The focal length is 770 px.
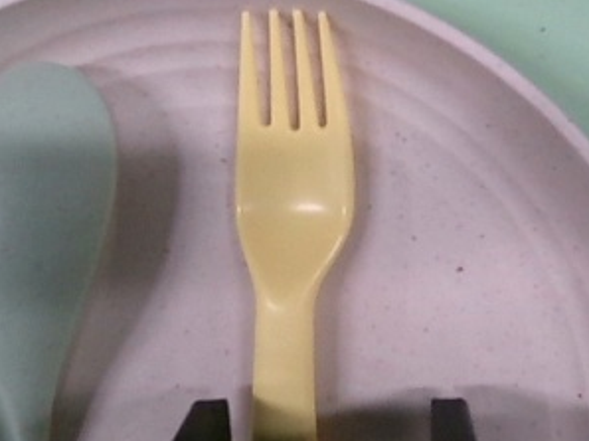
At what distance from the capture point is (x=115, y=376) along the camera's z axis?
0.177 m

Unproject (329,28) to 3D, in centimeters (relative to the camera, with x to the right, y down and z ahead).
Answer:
(0.7, -3.8, 14.8)

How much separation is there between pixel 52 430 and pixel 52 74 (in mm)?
79

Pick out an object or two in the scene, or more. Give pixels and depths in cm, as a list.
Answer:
- pale green spoon [20,216]: 15.6 cm
- pale yellow fork [293,202]: 15.7 cm
- plate [534,275]: 15.8 cm

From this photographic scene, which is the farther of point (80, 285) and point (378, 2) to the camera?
point (80, 285)

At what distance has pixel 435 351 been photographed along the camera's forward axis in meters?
0.165

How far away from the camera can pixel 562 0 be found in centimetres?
15.5

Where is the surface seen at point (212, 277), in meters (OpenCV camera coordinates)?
(-0.017, 0.012, 0.171)

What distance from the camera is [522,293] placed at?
159 mm

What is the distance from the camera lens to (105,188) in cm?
15.5

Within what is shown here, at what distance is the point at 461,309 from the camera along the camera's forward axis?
162 millimetres

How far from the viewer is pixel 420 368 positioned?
166 mm

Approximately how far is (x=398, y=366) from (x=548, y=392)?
1.27 inches

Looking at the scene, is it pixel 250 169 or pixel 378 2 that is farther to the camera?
pixel 250 169

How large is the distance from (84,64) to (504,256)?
9.8 centimetres

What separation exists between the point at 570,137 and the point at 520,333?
1.89 inches

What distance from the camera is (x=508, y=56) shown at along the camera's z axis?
0.158m
